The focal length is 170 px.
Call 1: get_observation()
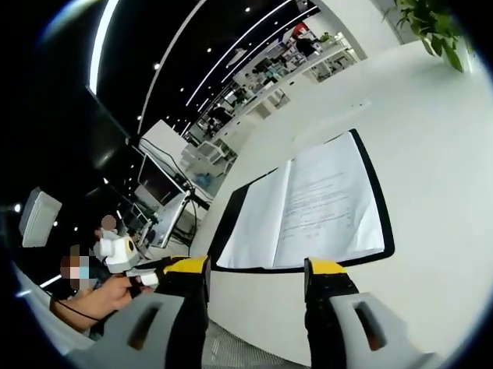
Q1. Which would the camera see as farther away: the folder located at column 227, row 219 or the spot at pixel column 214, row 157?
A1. The spot at pixel column 214, row 157.

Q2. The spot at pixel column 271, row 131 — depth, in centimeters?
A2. 83 cm.

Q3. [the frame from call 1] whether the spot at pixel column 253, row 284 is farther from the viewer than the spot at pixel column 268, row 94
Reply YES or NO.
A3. NO.

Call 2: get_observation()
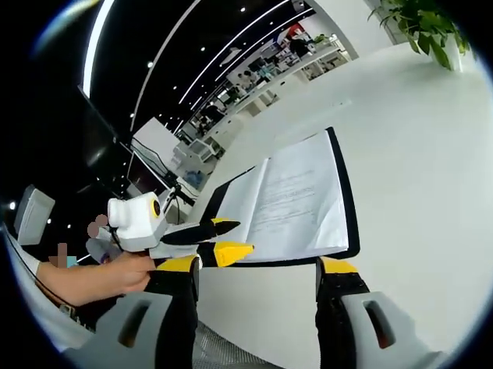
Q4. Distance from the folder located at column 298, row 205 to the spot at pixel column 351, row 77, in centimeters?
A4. 62 cm.

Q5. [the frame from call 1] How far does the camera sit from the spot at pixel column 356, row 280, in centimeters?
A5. 15 cm.

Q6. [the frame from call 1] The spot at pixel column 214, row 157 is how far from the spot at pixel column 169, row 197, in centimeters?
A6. 283 cm.

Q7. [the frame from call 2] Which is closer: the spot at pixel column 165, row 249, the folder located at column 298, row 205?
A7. The spot at pixel column 165, row 249.

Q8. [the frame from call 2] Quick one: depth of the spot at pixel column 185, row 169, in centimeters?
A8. 421 cm.

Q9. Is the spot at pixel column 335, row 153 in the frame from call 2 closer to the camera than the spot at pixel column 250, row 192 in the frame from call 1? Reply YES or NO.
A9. YES.

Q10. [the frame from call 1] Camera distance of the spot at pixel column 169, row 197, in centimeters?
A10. 75 cm.

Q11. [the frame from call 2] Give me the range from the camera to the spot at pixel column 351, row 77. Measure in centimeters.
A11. 46 cm.

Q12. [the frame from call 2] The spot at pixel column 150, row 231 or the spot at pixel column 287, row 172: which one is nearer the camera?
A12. The spot at pixel column 150, row 231.

